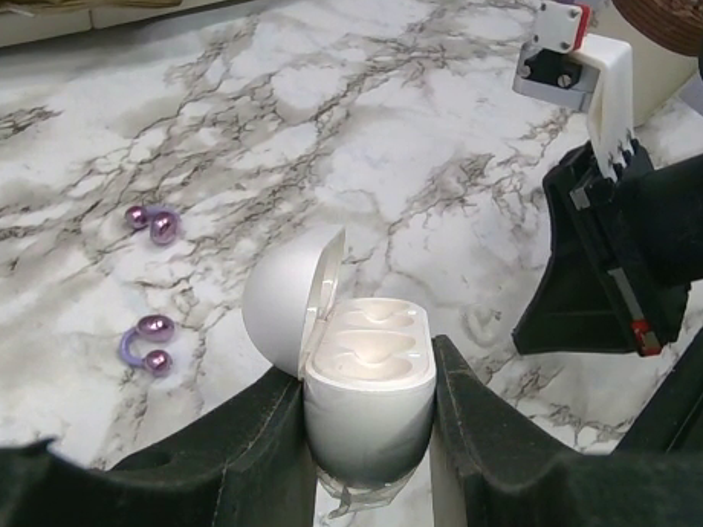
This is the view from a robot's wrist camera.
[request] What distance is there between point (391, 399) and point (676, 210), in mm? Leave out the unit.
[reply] 208
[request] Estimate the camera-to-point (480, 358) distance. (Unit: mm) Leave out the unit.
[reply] 360
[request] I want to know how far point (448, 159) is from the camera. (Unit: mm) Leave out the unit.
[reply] 458
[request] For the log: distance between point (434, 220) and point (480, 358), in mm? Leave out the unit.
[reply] 106
